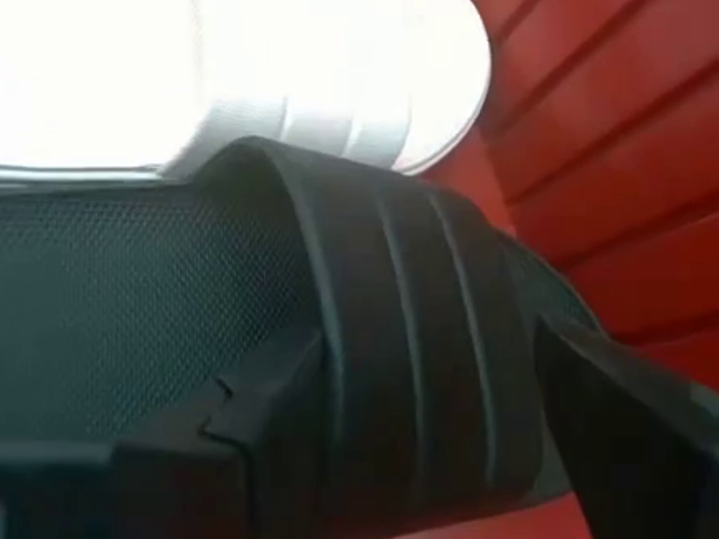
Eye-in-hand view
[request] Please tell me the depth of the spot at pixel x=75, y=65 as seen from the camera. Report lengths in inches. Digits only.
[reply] 6.2
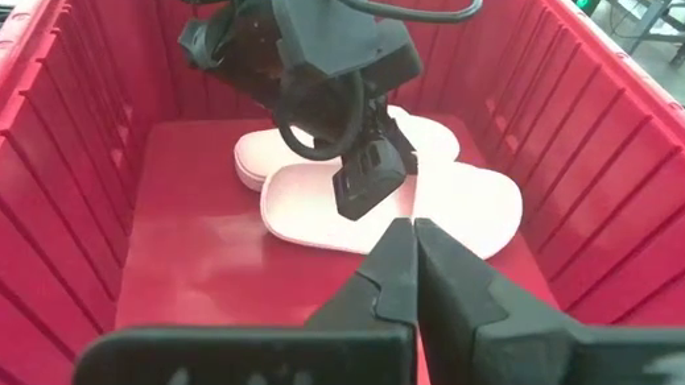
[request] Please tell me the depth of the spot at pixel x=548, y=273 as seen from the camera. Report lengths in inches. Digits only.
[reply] 16.6
